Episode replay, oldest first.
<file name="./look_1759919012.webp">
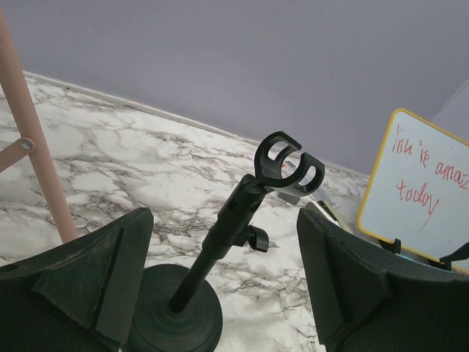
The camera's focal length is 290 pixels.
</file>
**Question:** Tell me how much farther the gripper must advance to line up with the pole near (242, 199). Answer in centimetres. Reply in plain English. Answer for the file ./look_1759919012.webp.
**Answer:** The pole near (242, 199): 3.7 cm.

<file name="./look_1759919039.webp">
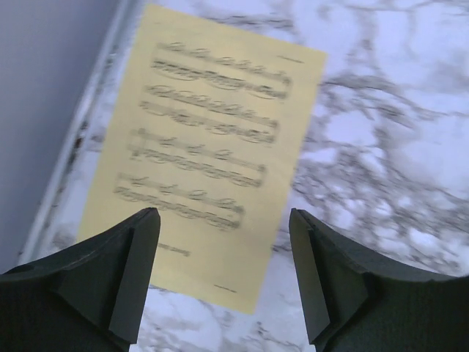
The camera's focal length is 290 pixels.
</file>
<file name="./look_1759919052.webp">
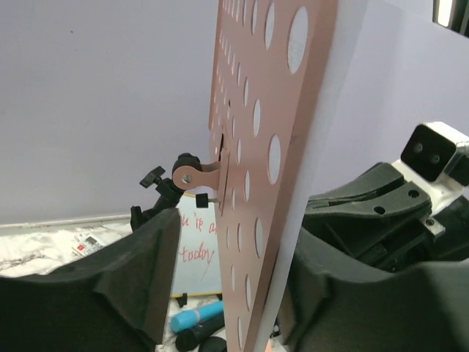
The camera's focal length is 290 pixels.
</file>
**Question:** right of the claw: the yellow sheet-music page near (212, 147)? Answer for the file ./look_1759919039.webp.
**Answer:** No

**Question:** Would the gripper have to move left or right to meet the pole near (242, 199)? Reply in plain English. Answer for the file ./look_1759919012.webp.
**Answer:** Right for the pole near (242, 199).

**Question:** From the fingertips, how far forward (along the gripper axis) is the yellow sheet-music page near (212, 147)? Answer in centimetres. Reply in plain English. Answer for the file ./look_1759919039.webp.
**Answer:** It's 14.7 cm.

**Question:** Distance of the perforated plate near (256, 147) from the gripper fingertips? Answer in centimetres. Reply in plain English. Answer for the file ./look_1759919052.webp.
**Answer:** I estimate 4.6 cm.

